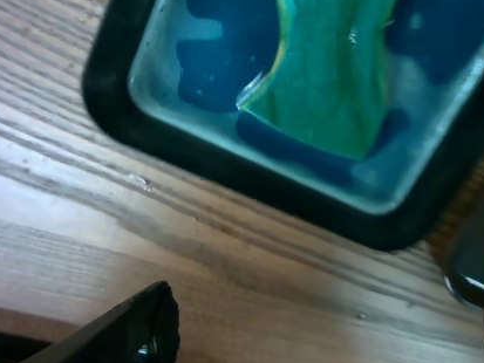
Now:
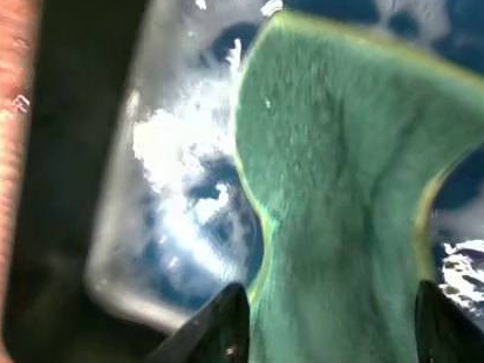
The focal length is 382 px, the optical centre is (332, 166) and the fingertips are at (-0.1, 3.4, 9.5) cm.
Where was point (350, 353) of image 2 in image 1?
[335, 105]
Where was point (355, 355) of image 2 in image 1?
[338, 106]
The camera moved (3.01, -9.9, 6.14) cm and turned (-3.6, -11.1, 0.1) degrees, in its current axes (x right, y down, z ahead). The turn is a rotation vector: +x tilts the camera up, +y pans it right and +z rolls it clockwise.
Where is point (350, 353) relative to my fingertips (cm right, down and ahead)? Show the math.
Match in image 1: (335, 105)
Lens distortion: small
With the camera's turn undone = (335, 105) rotated by (3.6, 11.1, -0.1) degrees = (410, 78)
Parallax in y = 78 - 353 = -275 px
Pixels from centre = 78 - 166 = -88 px
Depth = (focal length × move down - pixels from centre × move ahead) / parallax = (382 × (-9.9) - (-88) × 6.14) / (-275) = (-3781.8 - (-540.32)) / (-275) = -3241.48 / (-275) = 11.8 cm
Right of the camera = (x - centre x) × depth / focal length = (350 - 332) × 11.8 / 382 = 0.6 cm
Down from the camera = (y - centre y) × depth / focal length = (353 - 166) × 11.8 / 382 = 5.8 cm
Offset = (right, down, depth) - fingertips = (0.6, 5.8, 11.8) - (-0.1, 3.4, 9.5) = (0.7, 2.4, 2.3) cm
Is that point where the fingertips would close? no
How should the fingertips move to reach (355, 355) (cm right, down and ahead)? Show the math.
Match in image 1: (338, 106)
Lens distortion: small
With the camera's turn undone = (338, 106) rotated by (3.6, 11.1, -0.1) degrees = (414, 79)
Parallax in y = 79 - 355 = -276 px
Pixels from centre = 79 - 166 = -87 px
Depth = (focal length × move down - pixels from centre × move ahead) / parallax = (382 × (-9.9) - (-87) × 6.14) / (-276) = (-3781.8 - (-534.18)) / (-276) = -3247.62 / (-276) = 11.8 cm
Right of the camera = (x - centre x) × depth / focal length = (355 - 332) × 11.8 / 382 = 0.7 cm
Down from the camera = (y - centre y) × depth / focal length = (355 - 166) × 11.8 / 382 = 5.8 cm
Offset = (right, down, depth) - fingertips = (0.7, 5.8, 11.8) - (-0.1, 3.4, 9.5) = (0.8, 2.4, 2.3) cm
Is that point where the fingertips would close? no
